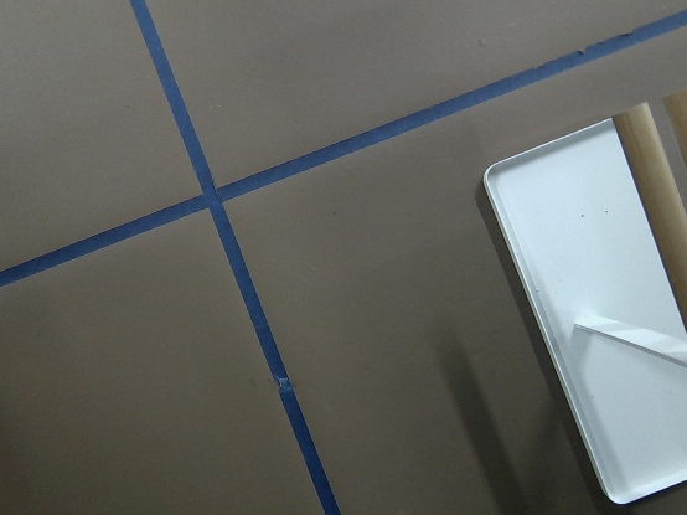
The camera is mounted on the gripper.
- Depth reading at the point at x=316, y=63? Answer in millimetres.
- ~389 mm.
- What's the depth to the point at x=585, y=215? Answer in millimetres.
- ~391 mm.
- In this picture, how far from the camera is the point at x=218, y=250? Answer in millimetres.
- ~389 mm.
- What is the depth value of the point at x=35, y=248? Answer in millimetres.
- ~387 mm.
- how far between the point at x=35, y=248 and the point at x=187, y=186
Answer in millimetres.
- ~113 mm.
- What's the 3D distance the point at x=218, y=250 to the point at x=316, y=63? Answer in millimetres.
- ~142 mm.
